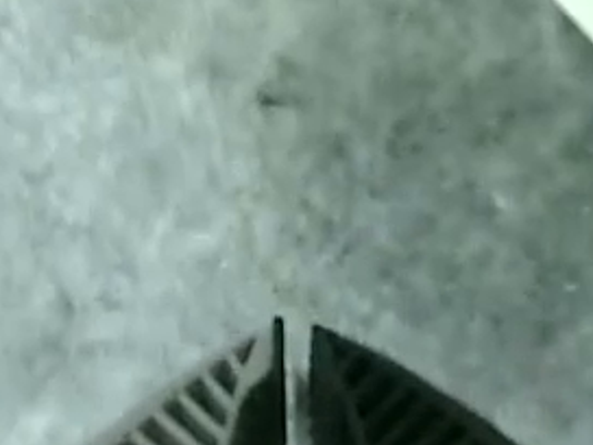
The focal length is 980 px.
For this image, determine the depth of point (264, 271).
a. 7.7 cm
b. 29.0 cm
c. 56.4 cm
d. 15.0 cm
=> d. 15.0 cm
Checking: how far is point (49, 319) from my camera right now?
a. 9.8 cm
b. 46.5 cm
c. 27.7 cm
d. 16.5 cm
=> d. 16.5 cm
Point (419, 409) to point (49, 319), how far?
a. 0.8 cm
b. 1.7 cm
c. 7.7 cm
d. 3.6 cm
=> c. 7.7 cm
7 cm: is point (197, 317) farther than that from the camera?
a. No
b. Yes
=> b. Yes
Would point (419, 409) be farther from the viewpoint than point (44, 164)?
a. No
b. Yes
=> a. No
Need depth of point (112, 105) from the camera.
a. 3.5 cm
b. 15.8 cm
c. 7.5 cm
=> b. 15.8 cm
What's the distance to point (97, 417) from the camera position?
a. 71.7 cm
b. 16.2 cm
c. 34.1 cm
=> b. 16.2 cm
